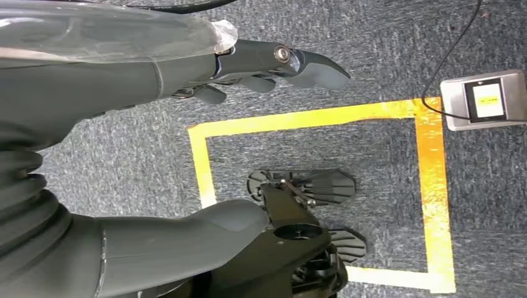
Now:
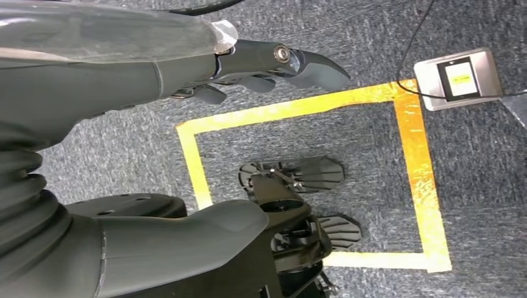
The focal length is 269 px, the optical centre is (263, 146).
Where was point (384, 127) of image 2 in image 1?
[402, 144]
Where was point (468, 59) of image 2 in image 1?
[498, 81]
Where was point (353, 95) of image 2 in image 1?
[374, 110]
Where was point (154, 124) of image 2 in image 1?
[165, 124]
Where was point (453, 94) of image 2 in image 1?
[478, 115]
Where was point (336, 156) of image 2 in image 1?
[349, 169]
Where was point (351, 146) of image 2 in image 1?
[365, 161]
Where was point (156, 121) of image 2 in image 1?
[168, 122]
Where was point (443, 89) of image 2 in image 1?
[468, 109]
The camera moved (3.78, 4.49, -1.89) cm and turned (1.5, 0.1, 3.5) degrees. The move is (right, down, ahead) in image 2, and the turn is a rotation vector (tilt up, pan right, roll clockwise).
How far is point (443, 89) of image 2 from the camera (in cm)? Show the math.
Same point in image 1: (468, 109)
Lens distortion: small
With the camera's turn undone = (468, 109) rotated by (-1.5, -0.1, -3.5) degrees = (464, 104)
Shift in x = 464 - 443 = 21 px
Pixels from centre = 464 - 263 = 201 px
Depth = (focal length * move right - pixels from centre * move ahead) / shift = (269 * 3.78 - 201 * (-1.89)) / 21 = (1016.82 - (-379.89)) / 21 = 1396.71 / 21 = 66.5 cm
